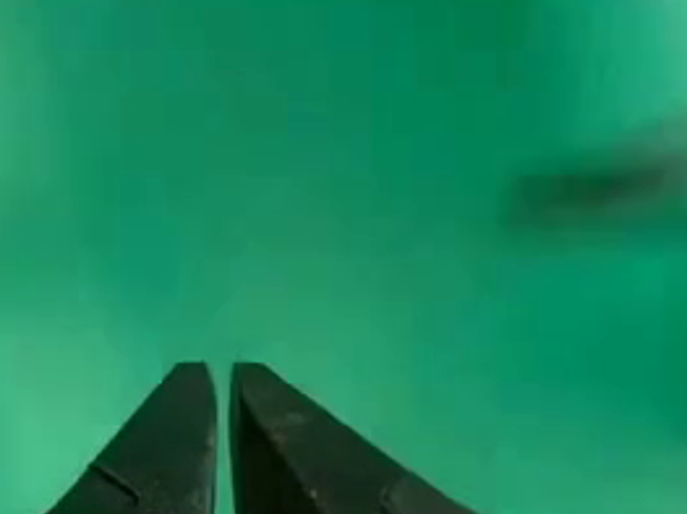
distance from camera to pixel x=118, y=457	3 in.
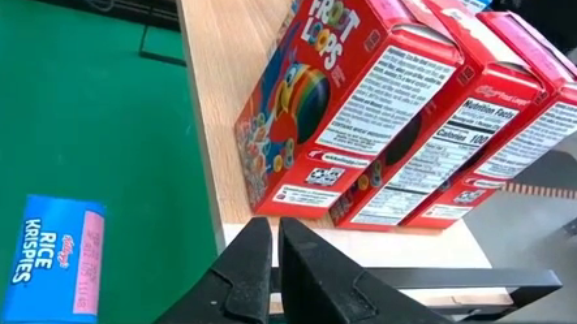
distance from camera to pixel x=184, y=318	2 in.
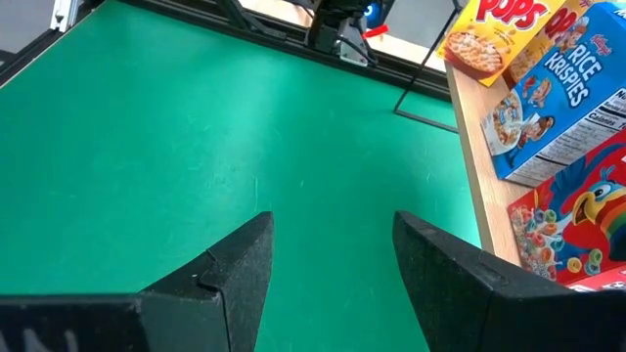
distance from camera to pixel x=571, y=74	9 in.
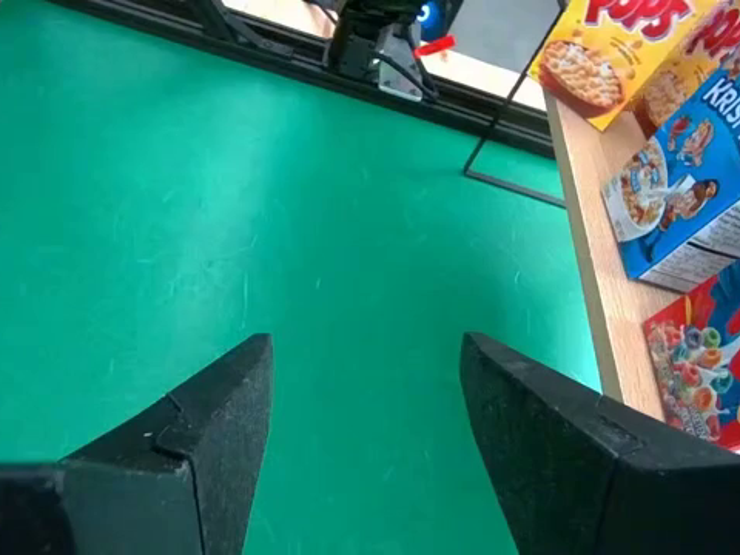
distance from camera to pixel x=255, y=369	3 in.
